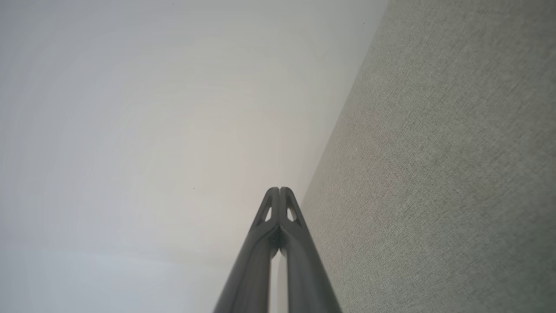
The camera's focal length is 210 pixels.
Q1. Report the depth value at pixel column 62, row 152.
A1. ~22.0 inches

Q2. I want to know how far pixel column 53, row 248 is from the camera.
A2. ~27.8 inches

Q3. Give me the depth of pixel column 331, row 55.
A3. ~20.5 inches

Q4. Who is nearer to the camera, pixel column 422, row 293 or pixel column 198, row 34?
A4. pixel column 422, row 293

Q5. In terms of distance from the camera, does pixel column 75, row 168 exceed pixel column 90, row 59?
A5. yes

